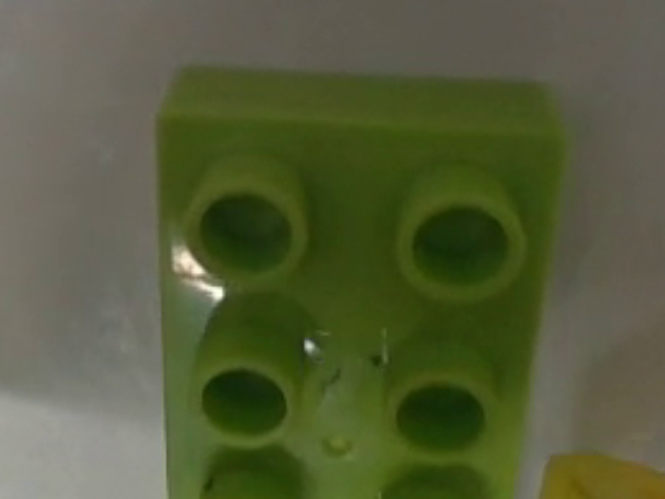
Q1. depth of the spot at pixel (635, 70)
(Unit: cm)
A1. approximately 8.2 centimetres

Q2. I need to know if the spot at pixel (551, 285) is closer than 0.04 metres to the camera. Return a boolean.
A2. false

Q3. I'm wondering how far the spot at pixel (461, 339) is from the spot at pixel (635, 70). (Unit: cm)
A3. approximately 2.6 centimetres

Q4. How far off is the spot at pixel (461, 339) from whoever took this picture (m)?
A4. approximately 0.082 metres

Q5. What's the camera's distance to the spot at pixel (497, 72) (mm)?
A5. approximately 82 millimetres

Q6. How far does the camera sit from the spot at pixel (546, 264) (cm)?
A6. approximately 7.9 centimetres

